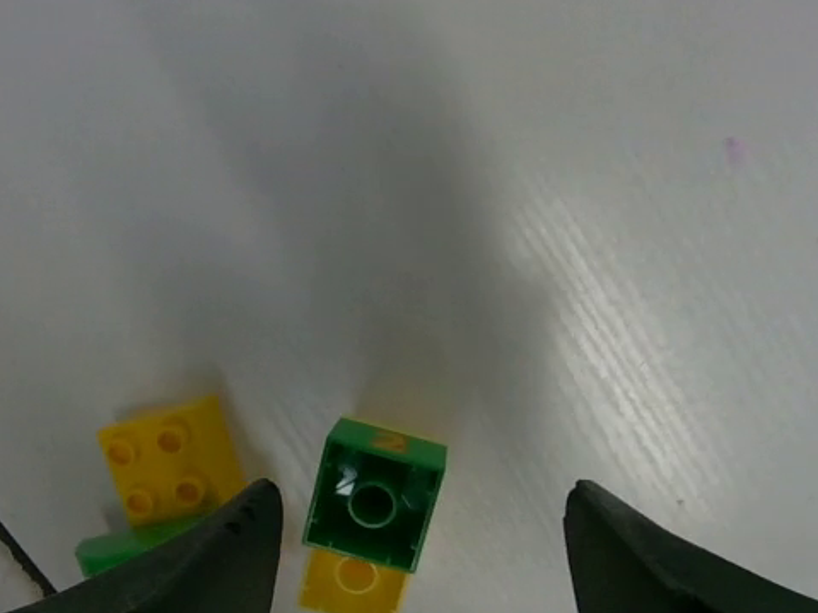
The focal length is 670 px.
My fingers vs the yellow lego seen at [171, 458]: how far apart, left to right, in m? Left by 0.075 m.
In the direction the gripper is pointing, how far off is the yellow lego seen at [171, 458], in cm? 3.6 cm.
